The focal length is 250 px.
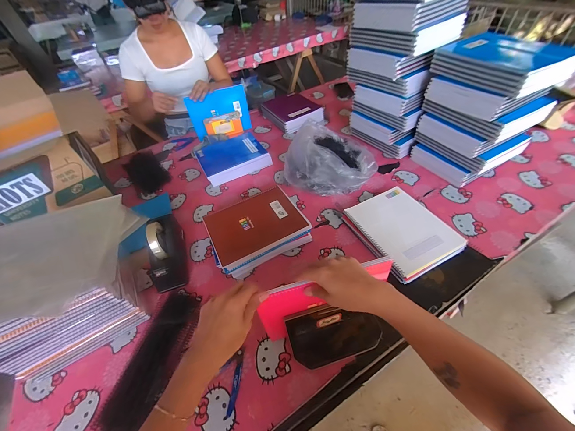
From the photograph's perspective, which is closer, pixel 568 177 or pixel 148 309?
pixel 148 309

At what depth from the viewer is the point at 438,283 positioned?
620 millimetres

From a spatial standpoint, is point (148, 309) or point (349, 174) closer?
point (148, 309)

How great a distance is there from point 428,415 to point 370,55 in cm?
155.4

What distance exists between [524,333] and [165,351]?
1.83 metres

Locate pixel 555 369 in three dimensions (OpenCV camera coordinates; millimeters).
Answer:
(1385, 800, 1294)

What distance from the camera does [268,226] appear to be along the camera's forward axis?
708 mm

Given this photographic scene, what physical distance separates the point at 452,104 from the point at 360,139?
0.37 metres

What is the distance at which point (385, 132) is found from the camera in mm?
940

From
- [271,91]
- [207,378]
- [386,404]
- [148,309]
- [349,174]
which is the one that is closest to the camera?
[207,378]

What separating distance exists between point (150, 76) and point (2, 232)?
891 millimetres

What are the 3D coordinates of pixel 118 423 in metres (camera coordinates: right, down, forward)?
(-0.334, 0.409, 0.492)

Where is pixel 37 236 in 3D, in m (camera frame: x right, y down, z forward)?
(-0.593, 0.049, 0.593)

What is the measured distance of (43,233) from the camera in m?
0.60

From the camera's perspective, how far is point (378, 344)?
0.55 metres

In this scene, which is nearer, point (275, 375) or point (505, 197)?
point (275, 375)

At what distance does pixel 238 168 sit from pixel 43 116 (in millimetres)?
817

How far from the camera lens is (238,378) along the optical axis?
52.5cm

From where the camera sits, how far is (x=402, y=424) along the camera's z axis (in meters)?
1.19

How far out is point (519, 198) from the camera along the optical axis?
2.577 ft

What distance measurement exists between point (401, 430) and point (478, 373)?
4.023ft

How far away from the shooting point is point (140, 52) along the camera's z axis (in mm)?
1073

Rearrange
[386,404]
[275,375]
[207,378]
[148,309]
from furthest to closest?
1. [386,404]
2. [148,309]
3. [275,375]
4. [207,378]
